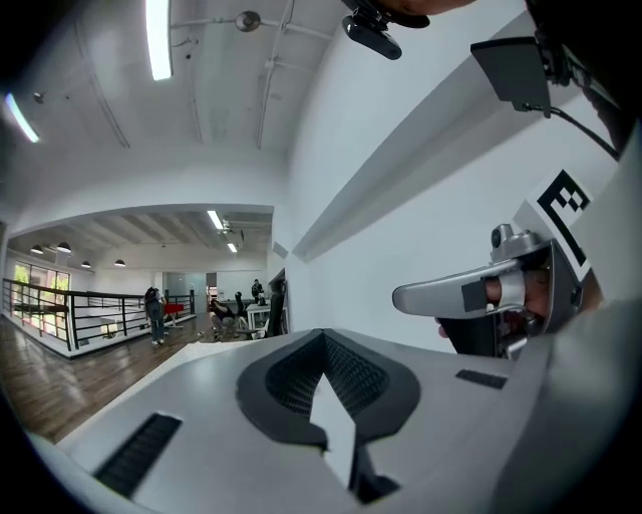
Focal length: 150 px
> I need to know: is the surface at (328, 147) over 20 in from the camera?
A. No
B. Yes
B. Yes
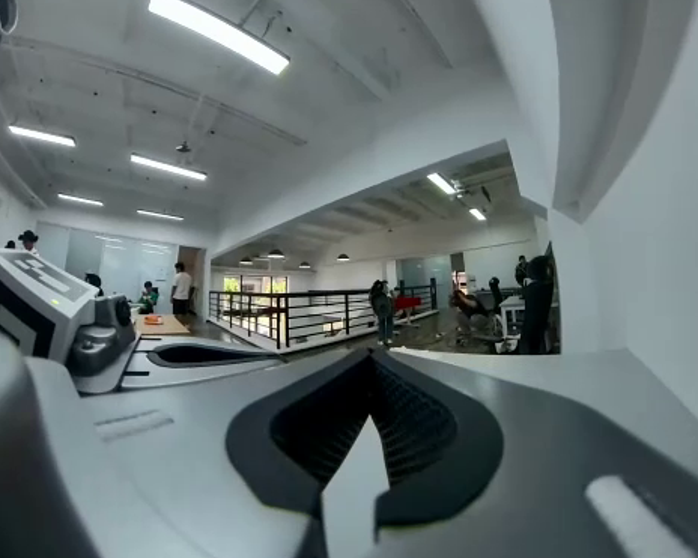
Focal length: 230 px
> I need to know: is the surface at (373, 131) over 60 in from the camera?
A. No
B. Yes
B. Yes
